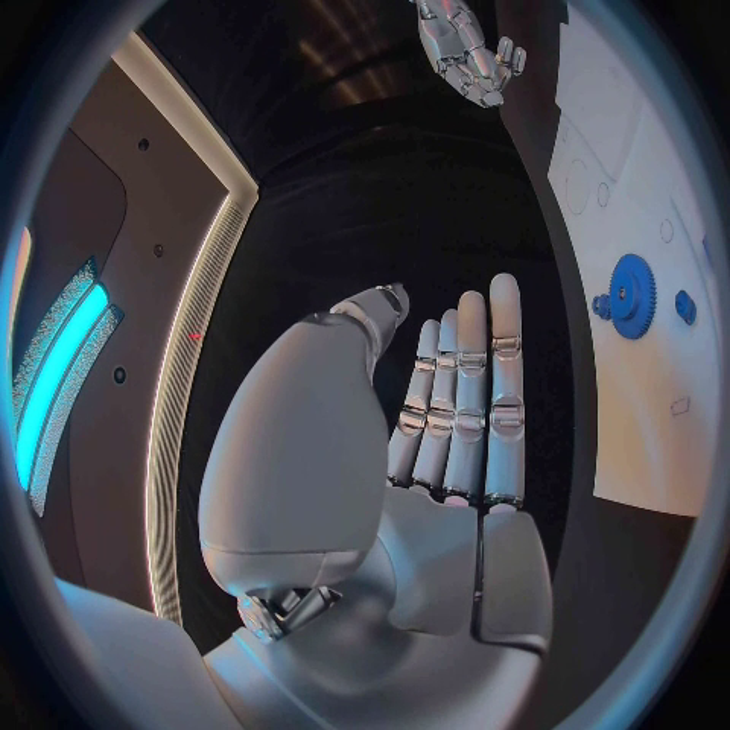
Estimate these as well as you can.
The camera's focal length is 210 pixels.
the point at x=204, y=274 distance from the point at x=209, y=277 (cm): 4.1
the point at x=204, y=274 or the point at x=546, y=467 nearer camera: point at x=546, y=467
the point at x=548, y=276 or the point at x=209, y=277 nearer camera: point at x=548, y=276
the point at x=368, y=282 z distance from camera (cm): 75.8
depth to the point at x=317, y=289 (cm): 86.0
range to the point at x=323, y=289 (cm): 84.6
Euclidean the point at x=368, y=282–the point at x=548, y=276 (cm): 63.5
